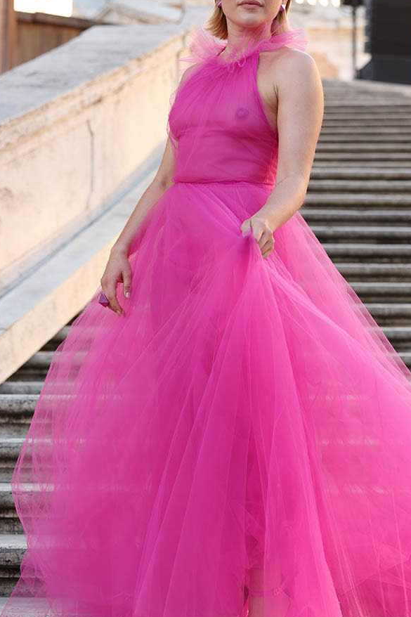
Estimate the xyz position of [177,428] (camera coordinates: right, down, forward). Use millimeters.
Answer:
(-64, 275, 2458)

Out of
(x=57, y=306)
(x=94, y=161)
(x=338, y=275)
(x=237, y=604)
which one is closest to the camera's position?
(x=237, y=604)

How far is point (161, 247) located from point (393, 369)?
2.15ft

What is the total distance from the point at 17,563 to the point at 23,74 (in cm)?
372

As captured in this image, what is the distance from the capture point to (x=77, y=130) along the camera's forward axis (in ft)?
19.6

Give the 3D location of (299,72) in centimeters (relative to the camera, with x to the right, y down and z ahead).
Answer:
(23, -57, 258)

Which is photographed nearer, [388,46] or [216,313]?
[216,313]

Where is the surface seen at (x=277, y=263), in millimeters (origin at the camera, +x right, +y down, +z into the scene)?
(177, -110, 2636)

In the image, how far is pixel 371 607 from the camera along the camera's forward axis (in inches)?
98.0

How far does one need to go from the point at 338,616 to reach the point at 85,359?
3.16 feet

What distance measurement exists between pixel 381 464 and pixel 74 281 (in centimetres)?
306

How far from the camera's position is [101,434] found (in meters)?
2.60

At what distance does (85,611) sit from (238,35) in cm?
148

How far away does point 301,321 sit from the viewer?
2.53m

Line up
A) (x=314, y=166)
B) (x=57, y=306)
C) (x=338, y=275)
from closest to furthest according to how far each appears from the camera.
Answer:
(x=338, y=275) → (x=57, y=306) → (x=314, y=166)

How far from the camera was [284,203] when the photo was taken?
8.12ft

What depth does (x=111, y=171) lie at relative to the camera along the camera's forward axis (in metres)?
6.59

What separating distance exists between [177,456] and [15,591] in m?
0.65

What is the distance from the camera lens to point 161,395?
252cm

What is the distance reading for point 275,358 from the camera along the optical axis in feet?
7.95

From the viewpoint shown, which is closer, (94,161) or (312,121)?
(312,121)

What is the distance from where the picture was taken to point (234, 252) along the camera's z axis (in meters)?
2.49
